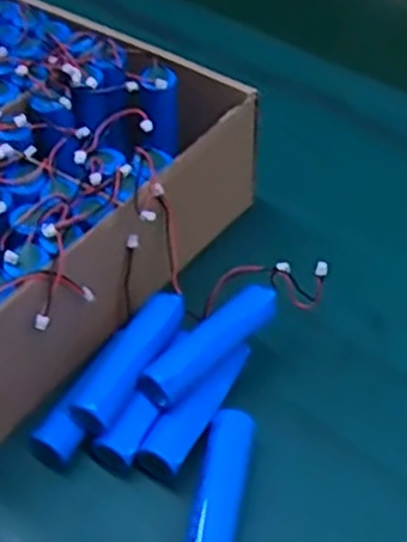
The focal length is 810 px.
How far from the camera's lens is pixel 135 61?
41.6cm

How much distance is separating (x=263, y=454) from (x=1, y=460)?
11.1 cm

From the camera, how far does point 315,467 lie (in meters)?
0.33

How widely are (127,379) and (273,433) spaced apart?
6.6 cm

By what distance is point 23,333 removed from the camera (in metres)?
0.32

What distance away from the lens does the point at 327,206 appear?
0.44 m

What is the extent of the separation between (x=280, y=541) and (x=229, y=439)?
1.76 inches

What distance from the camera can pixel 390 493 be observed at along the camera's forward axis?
12.75 inches

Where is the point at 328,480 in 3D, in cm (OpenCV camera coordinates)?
(5.2, 8.6, 32.7)

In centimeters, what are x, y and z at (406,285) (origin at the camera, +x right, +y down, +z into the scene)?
(10.1, 0.7, 40.2)

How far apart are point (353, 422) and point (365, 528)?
0.05 meters

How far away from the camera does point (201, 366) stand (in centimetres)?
33.0

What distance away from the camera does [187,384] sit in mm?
328

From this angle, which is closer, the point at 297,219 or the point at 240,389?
the point at 240,389

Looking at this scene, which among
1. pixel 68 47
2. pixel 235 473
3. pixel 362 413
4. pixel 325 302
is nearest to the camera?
pixel 235 473

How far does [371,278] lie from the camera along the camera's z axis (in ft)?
1.32

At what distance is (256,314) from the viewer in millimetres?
345

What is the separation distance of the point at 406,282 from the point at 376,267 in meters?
0.02

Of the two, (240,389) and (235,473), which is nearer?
(235,473)

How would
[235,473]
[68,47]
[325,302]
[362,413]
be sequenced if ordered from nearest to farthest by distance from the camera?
[235,473]
[362,413]
[325,302]
[68,47]

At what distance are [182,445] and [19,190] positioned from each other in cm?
13.0

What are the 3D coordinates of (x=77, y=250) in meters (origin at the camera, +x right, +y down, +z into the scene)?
(-0.051, -0.008, 0.325)

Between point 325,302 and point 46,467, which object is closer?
point 46,467
